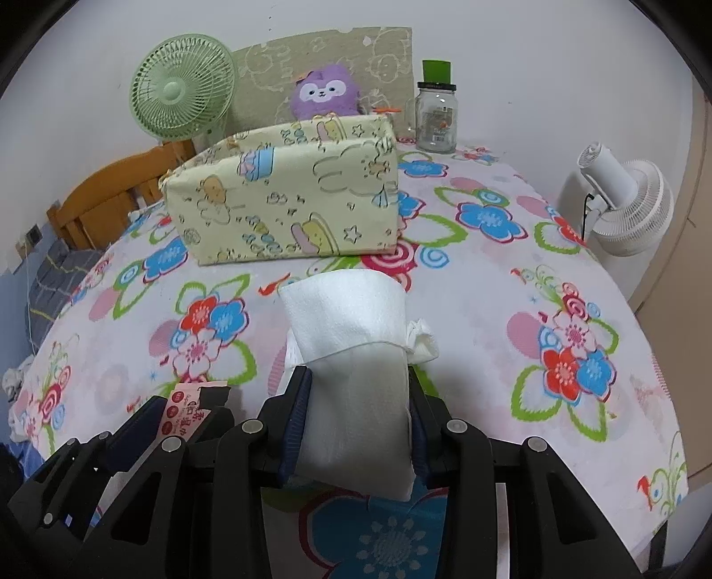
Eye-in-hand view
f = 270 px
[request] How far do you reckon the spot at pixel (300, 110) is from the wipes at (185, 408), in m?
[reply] about 0.528 m
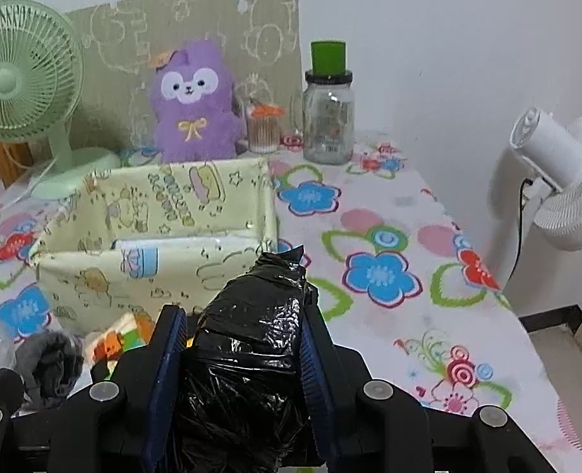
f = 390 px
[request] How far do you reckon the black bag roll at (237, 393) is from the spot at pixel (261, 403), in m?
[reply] about 0.007 m
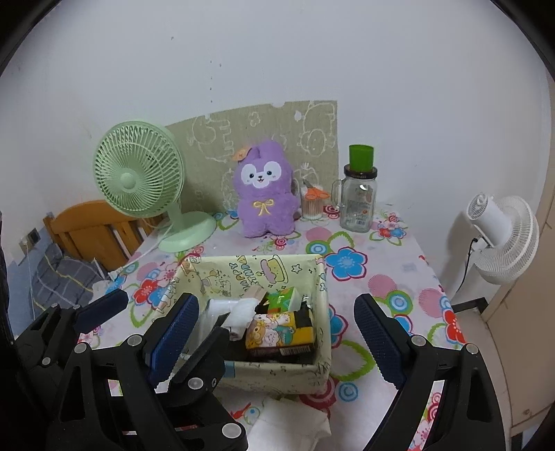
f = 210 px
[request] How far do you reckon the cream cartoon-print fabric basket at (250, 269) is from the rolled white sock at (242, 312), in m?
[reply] about 0.068 m
